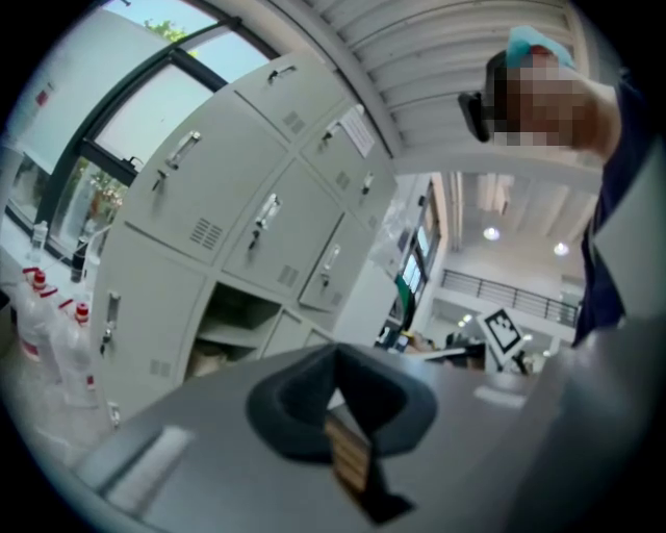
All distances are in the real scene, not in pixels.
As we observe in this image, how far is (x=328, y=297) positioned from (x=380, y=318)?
1.723 ft

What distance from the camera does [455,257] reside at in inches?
210.94

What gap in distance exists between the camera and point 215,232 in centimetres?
34.2

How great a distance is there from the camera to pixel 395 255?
2.013 meters

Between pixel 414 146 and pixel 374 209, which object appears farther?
pixel 414 146

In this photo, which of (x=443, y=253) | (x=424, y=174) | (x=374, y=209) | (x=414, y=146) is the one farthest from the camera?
(x=443, y=253)

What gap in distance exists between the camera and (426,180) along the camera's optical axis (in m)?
2.351

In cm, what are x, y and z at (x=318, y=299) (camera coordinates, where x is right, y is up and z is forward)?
(-6.1, -12.9, 63.2)

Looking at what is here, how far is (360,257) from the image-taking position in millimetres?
778

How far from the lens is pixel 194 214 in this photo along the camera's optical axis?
0.295m

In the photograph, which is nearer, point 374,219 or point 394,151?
point 374,219

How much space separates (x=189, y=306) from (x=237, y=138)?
1.526 feet

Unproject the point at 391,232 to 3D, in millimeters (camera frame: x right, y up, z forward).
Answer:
(452, 275, 1163)

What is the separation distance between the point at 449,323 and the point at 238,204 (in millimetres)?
7150

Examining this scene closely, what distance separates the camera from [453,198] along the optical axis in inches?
147.35

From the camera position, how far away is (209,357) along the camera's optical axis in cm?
48.2

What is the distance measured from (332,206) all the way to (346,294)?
1.350 ft
